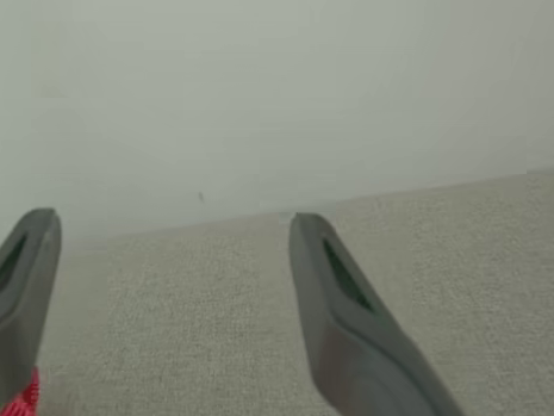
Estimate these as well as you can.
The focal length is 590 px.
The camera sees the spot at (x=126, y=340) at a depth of 12 in.
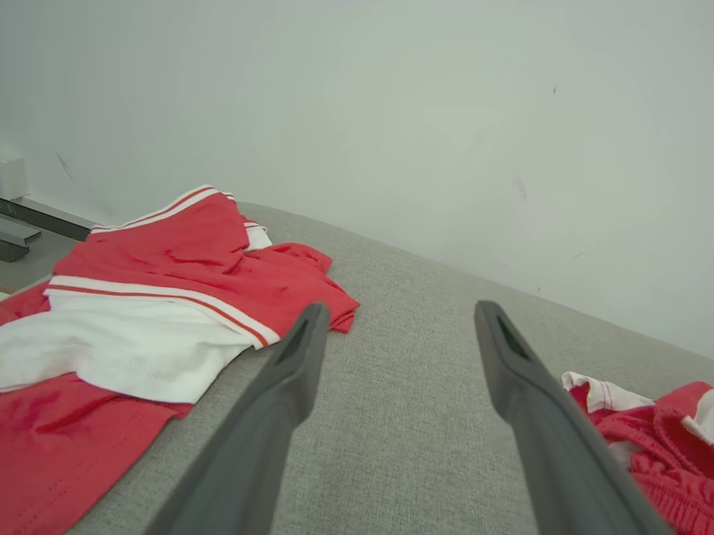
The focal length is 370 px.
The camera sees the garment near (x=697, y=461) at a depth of 7 in.
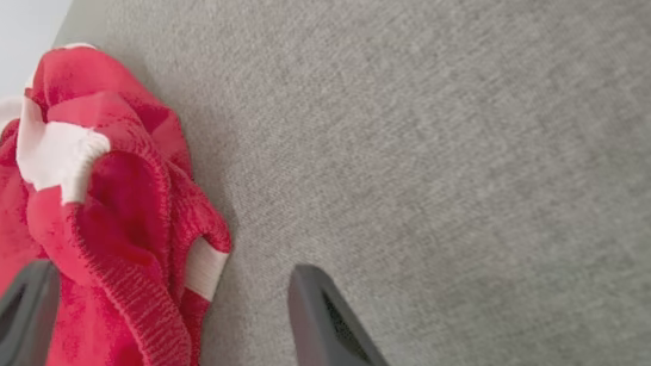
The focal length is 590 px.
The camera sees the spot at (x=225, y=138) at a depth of 7 in.
